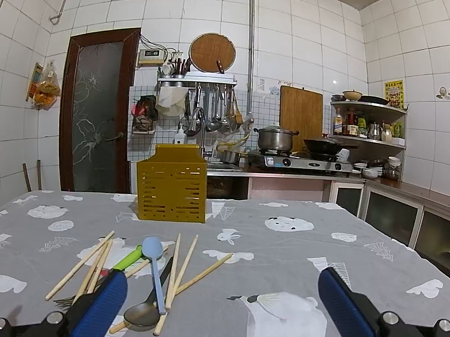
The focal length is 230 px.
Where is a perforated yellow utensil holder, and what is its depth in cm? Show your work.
Location: (171, 179)
Edge pixels: (137, 183), (206, 183)
Size in pixels = 206 − 137 = 69 px
Real size ≈ 15.0 cm
Depth = focal length × real size / size in pixels = 230 × 15.0 / 69 = 50.0 cm
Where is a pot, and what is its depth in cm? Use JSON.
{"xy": [276, 138], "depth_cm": 146.1}
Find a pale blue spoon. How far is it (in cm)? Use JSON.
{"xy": [150, 245], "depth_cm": 34.3}
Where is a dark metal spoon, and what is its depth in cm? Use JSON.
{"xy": [144, 315], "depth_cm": 20.5}
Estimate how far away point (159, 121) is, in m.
1.66
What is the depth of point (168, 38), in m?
1.49
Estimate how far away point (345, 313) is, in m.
0.07
